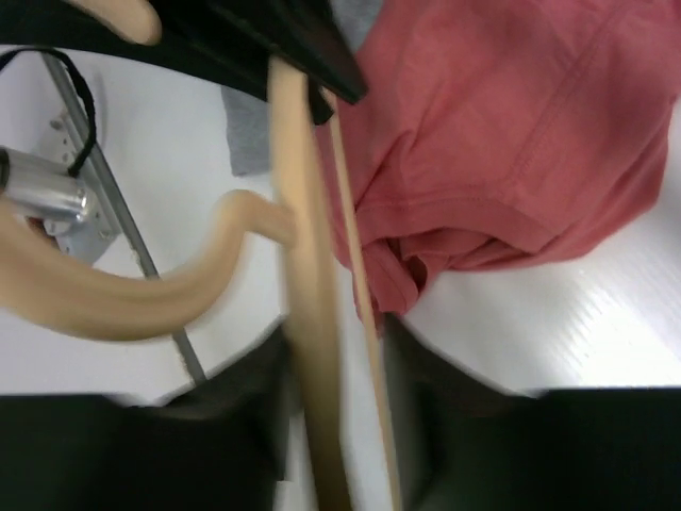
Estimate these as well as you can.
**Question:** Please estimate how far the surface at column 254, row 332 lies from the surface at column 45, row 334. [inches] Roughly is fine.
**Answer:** around 12 in

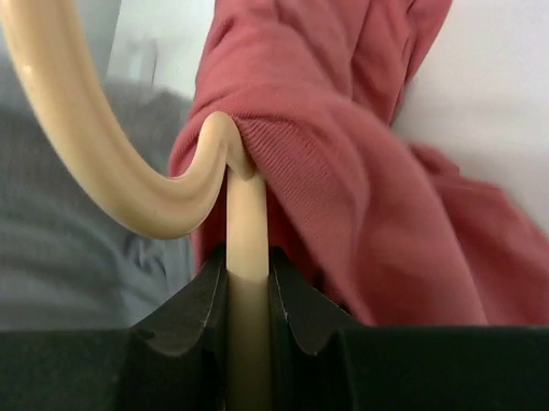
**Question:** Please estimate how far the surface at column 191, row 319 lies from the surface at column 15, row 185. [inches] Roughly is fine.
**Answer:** around 12 in

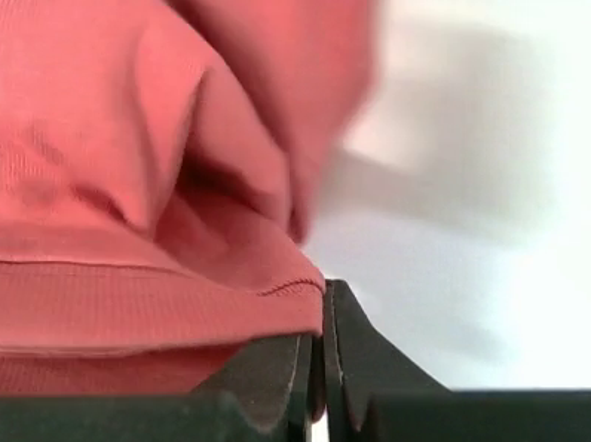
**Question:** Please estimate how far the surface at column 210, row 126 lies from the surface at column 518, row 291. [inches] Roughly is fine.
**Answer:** around 4 in

